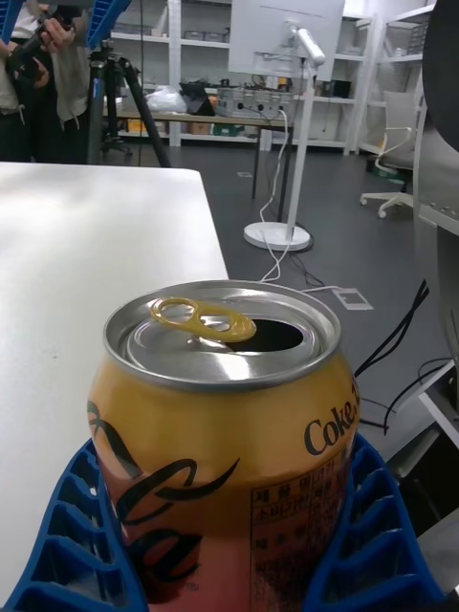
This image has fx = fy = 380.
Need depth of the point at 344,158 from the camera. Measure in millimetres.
5300mm
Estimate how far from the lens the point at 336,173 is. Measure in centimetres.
443.2cm
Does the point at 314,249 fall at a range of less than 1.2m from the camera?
no
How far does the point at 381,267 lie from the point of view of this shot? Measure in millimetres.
2276mm
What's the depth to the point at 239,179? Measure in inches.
160.3in
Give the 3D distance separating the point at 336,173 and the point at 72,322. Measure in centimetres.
463.9cm
